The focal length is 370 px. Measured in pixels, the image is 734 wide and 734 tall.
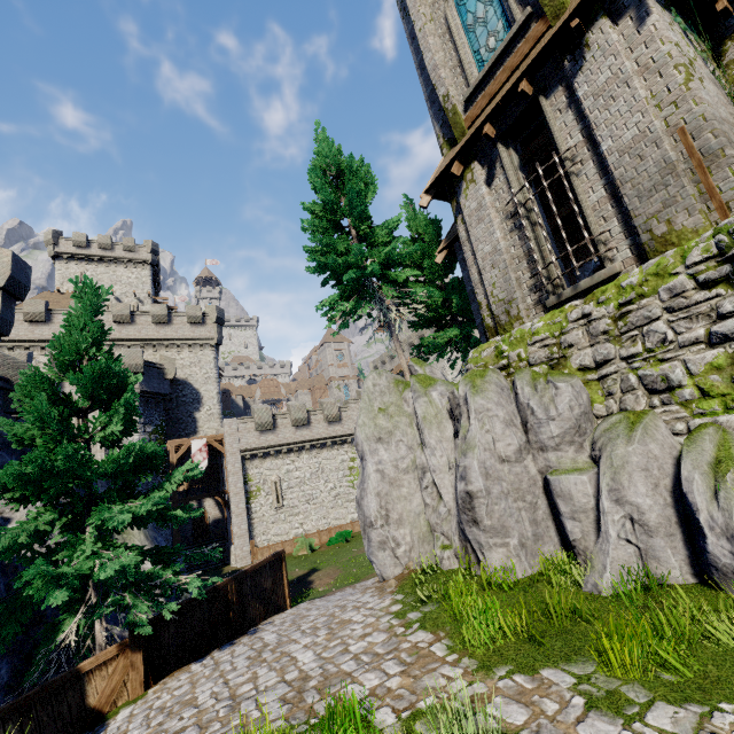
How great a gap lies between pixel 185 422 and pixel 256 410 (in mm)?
8664

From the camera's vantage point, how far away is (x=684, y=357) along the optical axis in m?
6.21

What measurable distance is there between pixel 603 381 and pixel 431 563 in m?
5.30

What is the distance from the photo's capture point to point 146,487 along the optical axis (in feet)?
91.3

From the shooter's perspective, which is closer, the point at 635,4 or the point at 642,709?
the point at 642,709

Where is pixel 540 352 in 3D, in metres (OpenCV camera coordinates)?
(4.16, -0.34, 8.80)

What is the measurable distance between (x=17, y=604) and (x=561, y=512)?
38.0 feet

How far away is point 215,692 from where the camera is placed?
5.80 metres

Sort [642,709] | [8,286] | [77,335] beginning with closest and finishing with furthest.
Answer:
1. [642,709]
2. [77,335]
3. [8,286]

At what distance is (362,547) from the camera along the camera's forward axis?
25.8 metres

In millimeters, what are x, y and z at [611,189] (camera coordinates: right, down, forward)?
(5207, -3768, 7805)

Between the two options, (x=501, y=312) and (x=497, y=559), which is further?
(x=501, y=312)

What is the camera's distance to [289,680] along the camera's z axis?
5305mm

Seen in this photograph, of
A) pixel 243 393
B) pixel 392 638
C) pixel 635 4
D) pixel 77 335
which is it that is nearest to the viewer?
pixel 392 638

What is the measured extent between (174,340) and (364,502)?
104ft

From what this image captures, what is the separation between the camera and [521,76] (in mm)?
9000

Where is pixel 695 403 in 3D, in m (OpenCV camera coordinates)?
(5.37, 0.59, 6.00)

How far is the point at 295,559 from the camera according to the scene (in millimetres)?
25797

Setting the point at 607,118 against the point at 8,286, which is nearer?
the point at 607,118

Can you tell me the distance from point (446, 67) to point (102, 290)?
12.7 metres

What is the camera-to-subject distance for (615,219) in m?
7.77

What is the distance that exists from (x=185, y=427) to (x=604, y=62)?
3561 cm

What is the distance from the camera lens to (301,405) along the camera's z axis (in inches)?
1246
